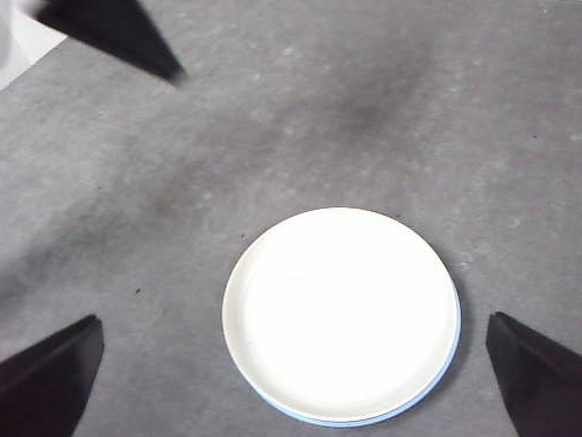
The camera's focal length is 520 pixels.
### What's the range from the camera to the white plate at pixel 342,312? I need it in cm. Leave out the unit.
47.8

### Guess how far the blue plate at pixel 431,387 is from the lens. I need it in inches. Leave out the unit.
16.0

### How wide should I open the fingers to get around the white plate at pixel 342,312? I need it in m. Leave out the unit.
0.201

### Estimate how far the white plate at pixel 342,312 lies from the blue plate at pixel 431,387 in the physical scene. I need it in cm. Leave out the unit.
10.4

